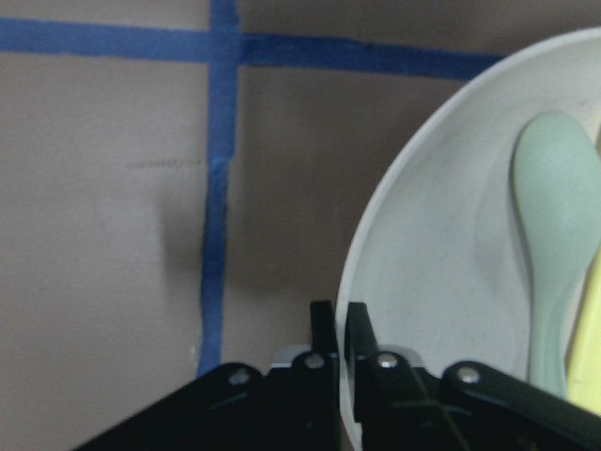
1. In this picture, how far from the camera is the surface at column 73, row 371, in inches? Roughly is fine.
~7 in
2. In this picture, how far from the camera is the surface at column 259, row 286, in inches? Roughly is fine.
~7 in
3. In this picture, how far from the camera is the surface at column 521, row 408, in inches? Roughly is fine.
~4 in
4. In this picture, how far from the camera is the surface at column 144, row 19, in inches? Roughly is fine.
~6 in
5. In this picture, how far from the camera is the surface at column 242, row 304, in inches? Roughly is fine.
~7 in
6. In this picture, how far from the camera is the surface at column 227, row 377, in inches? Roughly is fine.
~4 in
